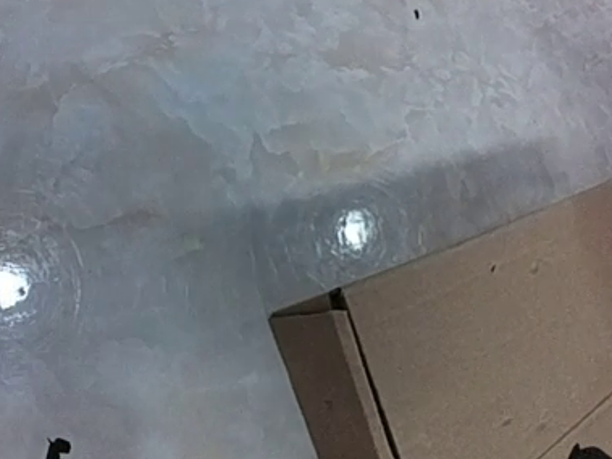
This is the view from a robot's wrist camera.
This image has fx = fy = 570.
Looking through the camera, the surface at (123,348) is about 19 centimeters away.
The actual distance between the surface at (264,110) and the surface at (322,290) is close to 8 centimeters.
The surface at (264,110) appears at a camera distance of 24 centimeters.
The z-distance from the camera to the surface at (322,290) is 23 centimeters.
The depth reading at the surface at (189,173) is 22 centimeters.
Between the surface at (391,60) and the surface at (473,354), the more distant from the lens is the surface at (391,60).
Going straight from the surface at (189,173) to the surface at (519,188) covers 18 centimeters.
